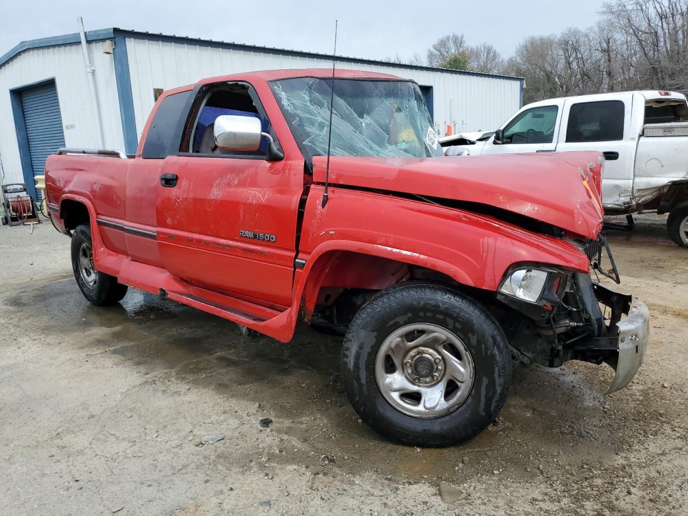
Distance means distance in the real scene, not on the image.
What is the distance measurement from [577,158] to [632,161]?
4847mm

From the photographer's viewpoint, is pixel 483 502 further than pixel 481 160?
No

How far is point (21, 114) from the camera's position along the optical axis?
50.5ft

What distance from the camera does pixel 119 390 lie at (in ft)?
11.8

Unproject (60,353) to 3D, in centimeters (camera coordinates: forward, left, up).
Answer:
(432, 229, -77)

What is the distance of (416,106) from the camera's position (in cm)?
404

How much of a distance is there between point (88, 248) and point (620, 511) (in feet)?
16.5

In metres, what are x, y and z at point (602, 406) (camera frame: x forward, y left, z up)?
(3.22, -1.55, -0.89)

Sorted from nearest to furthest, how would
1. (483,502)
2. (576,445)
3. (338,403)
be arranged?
(483,502), (576,445), (338,403)

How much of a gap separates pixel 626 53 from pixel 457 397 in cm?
2766

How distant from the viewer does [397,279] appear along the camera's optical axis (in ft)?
10.2

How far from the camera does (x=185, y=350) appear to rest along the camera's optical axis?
14.0 ft

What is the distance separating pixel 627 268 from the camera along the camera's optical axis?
6426mm

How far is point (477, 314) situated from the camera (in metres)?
2.58

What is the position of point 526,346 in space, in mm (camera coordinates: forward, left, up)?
(2879, -977, -477)

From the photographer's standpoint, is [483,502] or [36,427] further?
[36,427]

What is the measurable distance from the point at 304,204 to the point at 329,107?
0.79 metres

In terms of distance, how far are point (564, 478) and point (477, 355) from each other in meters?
0.71

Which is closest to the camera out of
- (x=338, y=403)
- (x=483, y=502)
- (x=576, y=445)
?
(x=483, y=502)

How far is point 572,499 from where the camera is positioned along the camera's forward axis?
7.82 feet

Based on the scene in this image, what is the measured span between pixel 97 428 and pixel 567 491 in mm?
2538

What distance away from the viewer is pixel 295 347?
4.25m
